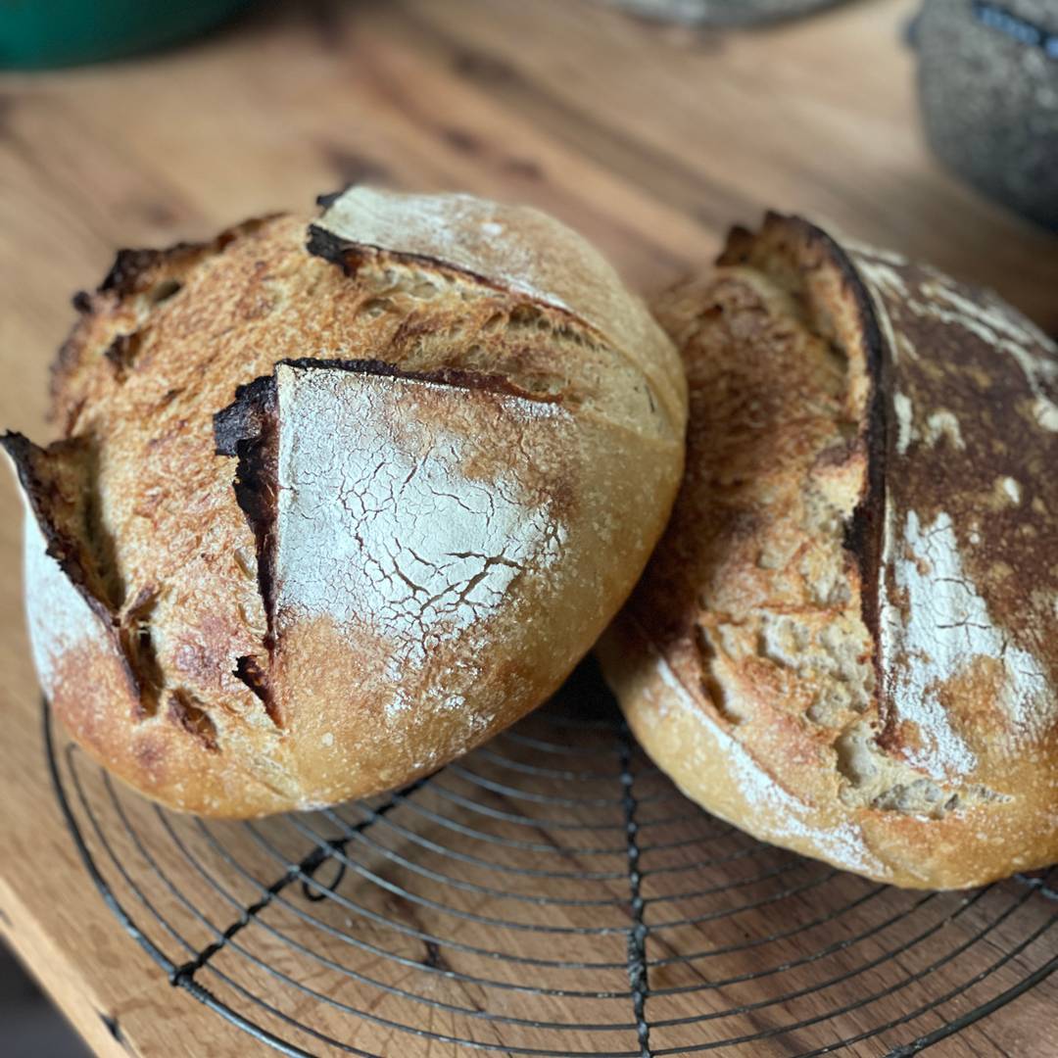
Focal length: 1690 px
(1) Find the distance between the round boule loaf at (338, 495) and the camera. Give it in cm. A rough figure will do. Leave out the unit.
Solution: 46
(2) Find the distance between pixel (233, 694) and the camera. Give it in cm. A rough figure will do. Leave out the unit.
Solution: 47
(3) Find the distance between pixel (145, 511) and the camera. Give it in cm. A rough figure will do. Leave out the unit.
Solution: 49
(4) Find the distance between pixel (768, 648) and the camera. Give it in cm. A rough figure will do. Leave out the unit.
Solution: 49
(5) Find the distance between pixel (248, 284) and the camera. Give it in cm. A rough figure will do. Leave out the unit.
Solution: 52
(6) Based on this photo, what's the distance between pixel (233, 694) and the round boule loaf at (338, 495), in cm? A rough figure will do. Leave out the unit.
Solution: 6
